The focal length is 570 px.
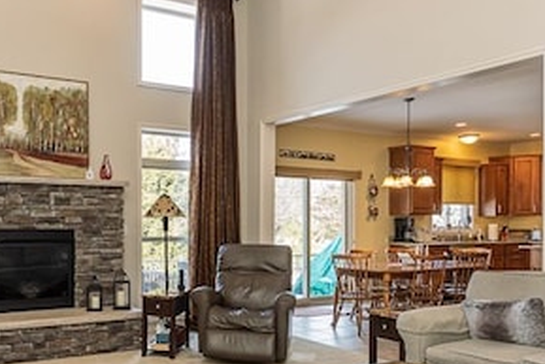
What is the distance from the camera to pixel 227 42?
6.70 metres

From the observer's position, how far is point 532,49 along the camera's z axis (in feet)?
14.9

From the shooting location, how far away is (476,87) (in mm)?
7471

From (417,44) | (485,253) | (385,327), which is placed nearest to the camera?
(385,327)

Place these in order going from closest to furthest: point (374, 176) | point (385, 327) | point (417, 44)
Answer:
point (385, 327) → point (417, 44) → point (374, 176)

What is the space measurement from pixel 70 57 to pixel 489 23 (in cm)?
367

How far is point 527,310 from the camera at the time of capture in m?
3.82

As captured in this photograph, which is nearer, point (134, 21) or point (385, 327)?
point (385, 327)

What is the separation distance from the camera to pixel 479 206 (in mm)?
11503

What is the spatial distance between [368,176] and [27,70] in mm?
6281

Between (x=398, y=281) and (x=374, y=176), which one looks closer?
(x=398, y=281)

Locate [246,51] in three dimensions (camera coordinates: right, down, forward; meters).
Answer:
(-0.36, -1.52, 6.96)

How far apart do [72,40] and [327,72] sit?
102 inches

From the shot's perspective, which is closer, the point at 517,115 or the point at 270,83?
the point at 270,83

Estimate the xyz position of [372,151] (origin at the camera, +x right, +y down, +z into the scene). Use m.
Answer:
(1.57, -0.47, 10.22)

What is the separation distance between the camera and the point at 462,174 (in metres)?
11.5

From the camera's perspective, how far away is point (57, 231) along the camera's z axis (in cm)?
522

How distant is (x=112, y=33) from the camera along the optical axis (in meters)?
5.90

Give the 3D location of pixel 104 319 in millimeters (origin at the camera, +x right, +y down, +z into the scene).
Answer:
(-1544, 1273, 4962)

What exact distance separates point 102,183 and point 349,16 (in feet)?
9.33

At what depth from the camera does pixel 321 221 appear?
9.57 m

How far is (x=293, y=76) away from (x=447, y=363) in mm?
3575

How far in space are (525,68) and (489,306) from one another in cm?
190
